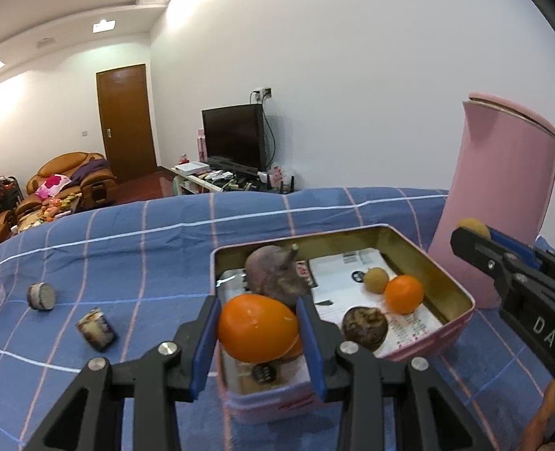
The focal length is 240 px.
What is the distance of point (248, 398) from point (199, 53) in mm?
2696

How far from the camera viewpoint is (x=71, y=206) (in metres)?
1.46

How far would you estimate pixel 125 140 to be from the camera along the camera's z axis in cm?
337.5

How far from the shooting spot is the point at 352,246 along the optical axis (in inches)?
10.67

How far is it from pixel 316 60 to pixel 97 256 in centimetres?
135.2

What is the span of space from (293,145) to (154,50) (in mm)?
3475

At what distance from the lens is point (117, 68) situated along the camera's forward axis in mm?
2759

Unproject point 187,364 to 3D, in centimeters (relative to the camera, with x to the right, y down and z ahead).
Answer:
(-2.9, 4.5, 6.6)

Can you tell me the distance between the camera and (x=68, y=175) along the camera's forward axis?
2.42 metres

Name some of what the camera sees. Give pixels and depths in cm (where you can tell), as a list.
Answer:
- blue checked cloth (126, 247): 25.4 cm
- purple-brown fruit (274, 273)
- pink tin box (458, 287): 16.1 cm
- dark round fruit (364, 327): 16.5 cm
- small tan fruit (376, 280): 22.0 cm

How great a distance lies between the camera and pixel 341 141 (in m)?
1.19

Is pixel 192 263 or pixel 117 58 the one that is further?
pixel 117 58

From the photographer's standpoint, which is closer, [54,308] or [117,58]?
[54,308]

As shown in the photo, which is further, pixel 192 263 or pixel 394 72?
pixel 394 72

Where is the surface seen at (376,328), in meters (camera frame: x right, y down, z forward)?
(0.077, 0.077, 0.163)

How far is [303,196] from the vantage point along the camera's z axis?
12.04 inches

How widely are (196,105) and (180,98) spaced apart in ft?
1.71

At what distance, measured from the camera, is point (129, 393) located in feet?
0.18
